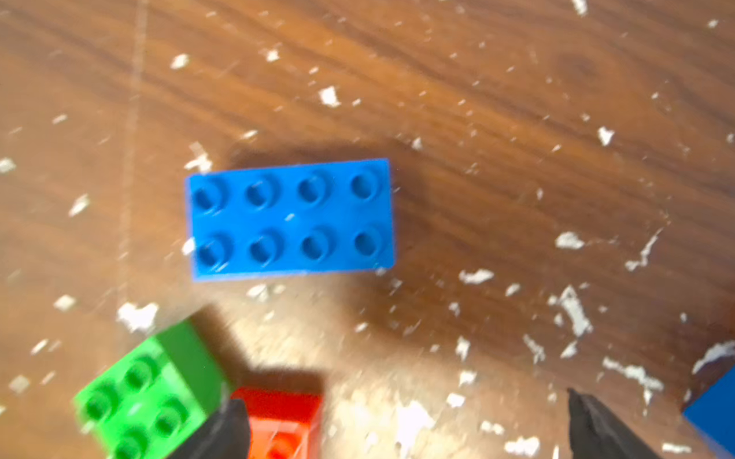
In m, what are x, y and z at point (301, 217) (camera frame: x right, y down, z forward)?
(-0.020, -0.004, 0.122)

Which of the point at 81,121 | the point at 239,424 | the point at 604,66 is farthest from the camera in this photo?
the point at 81,121

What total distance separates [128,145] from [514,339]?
0.153m

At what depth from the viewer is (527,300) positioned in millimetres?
134

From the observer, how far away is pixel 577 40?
0.126 meters

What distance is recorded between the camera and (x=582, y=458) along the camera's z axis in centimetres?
8.8

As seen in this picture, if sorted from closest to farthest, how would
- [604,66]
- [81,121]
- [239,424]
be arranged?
[239,424] < [604,66] < [81,121]

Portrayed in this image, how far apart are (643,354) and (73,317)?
20.5 cm

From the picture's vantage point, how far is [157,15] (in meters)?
0.142

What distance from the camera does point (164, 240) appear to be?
0.485 ft

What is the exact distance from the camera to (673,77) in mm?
123

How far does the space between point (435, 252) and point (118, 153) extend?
4.72 inches

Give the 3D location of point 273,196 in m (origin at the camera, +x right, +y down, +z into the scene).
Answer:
(-0.028, -0.010, 0.120)

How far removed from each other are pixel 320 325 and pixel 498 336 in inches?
2.48

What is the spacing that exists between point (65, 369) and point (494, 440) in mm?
158

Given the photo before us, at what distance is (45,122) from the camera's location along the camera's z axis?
15.0 centimetres

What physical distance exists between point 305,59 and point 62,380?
0.142 meters

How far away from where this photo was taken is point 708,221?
0.125 m

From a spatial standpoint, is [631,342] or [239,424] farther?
[631,342]

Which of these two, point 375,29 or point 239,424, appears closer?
point 239,424

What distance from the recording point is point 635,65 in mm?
124

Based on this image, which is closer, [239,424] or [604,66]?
[239,424]

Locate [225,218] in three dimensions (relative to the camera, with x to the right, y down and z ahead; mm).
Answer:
(-43, -4, 124)
